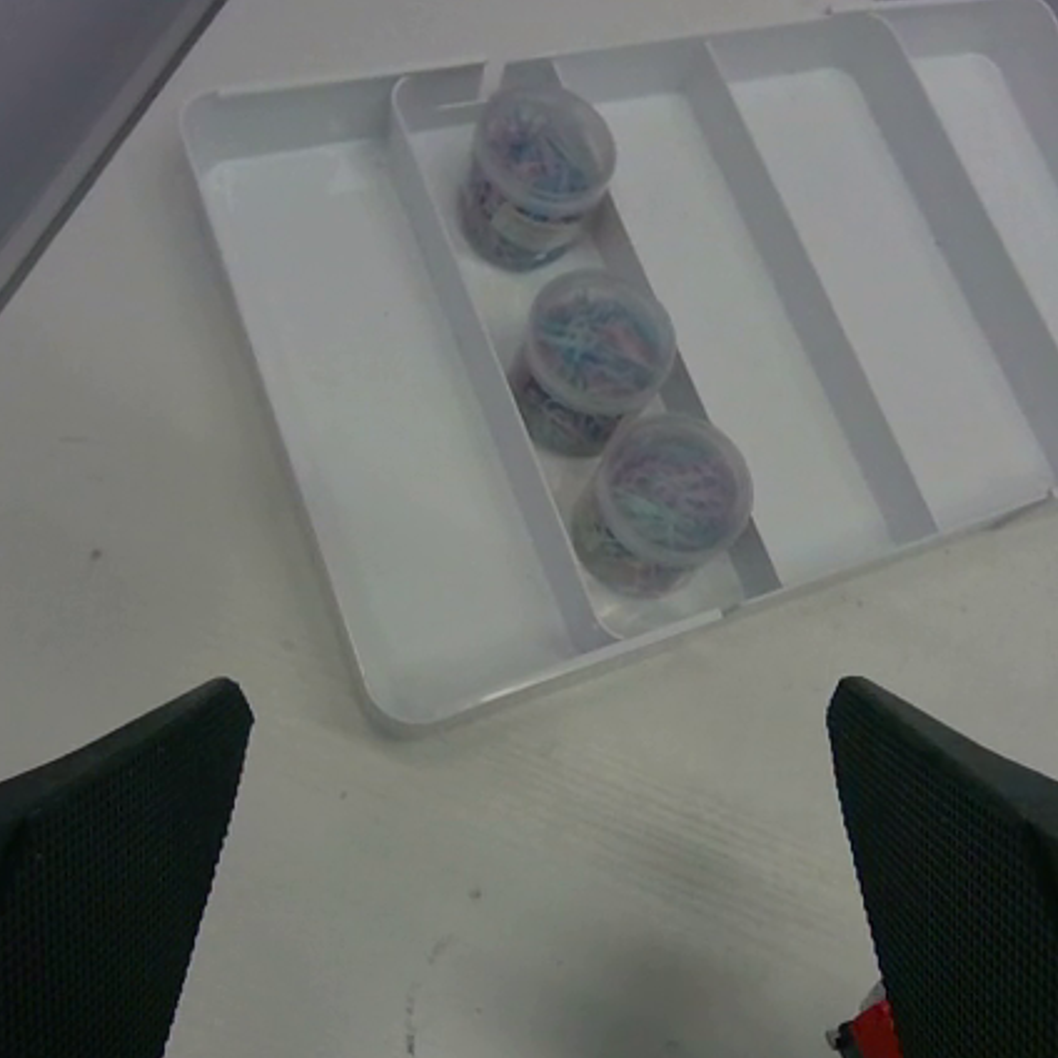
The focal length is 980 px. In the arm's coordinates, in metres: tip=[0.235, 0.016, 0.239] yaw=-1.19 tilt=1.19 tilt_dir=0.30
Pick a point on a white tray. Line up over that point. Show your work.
White tray: pixel (882, 213)
Going straight down, the gripper lands at: (419, 856)
Gap right in the picture ≈ 0.216 m
Gap up in the picture ≈ 0.319 m
Picture right, in the arm's axes = (cos(yaw), sin(yaw)) = (cos(-1.19), sin(-1.19)) = (0.372, -0.928)
Picture up, in the arm's axes = (-sin(yaw), cos(yaw)) = (0.928, 0.372)
Move = gap right * picture right + gap up * picture up = 0.216 * (0.372, -0.928) + 0.319 * (0.928, 0.372) = (0.376, -0.082) m
Goal = tip + move = (0.235, 0.016) + (0.376, -0.082) = (0.611, -0.066) m
Length of the move = sqrt(0.376^2 + (-0.082)^2) = 0.385 m
Lined up to begin with (within 0.02 m)? 0.385 >= 0.02, so no
